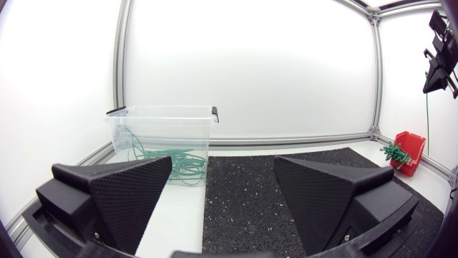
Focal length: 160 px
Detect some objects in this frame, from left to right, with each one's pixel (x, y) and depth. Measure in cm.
- clear plastic bin: [179, 132], 33.1 cm
- green cable: [186, 166], 35.7 cm
- black speckled rubber mat: [246, 210], 27.4 cm

